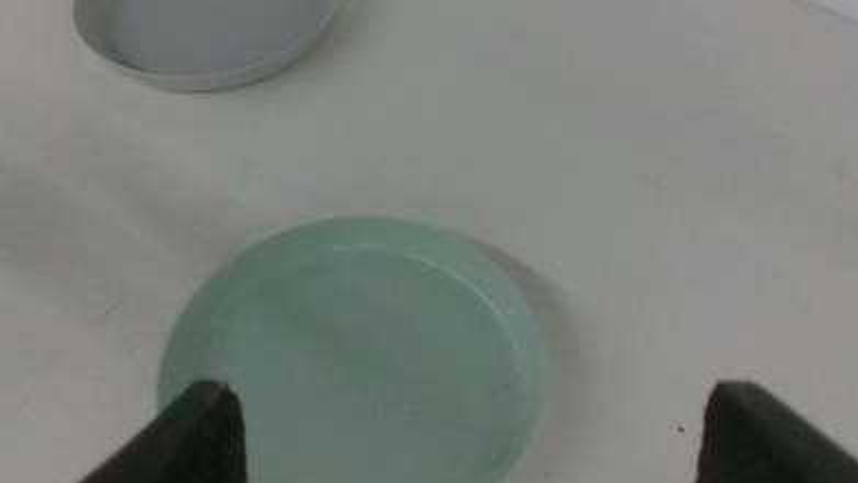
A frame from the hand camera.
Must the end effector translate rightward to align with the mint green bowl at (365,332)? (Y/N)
N
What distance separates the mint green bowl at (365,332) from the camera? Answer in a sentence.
The camera's distance to the mint green bowl at (365,332) comes out to 51.2 cm.
